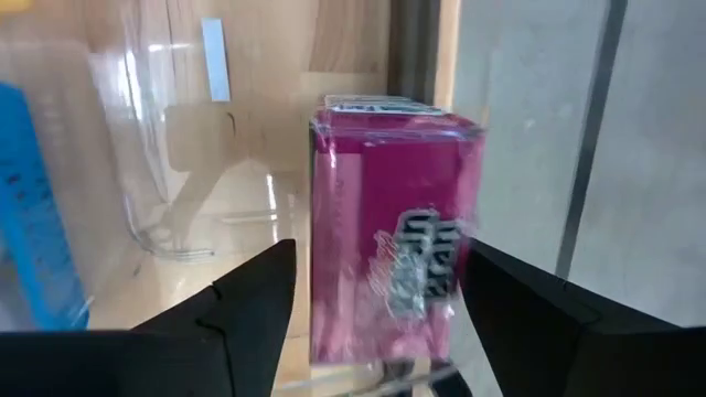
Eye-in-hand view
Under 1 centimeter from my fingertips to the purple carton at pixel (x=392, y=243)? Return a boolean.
False
